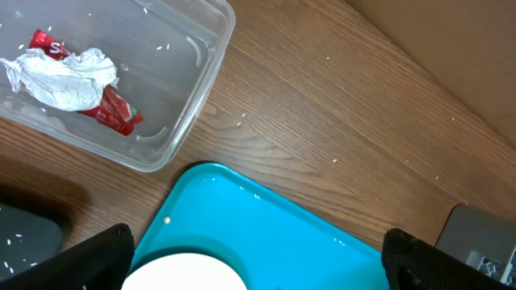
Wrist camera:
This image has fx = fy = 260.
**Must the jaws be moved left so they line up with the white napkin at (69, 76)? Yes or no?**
yes

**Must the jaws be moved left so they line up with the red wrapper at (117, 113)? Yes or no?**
yes

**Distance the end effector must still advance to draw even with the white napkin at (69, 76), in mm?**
197 millimetres along the approach axis.

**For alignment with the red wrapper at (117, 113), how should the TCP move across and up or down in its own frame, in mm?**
Move the gripper 162 millimetres to the left and 25 millimetres down.

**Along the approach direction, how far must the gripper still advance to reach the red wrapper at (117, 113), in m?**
The red wrapper at (117, 113): 0.213 metres.

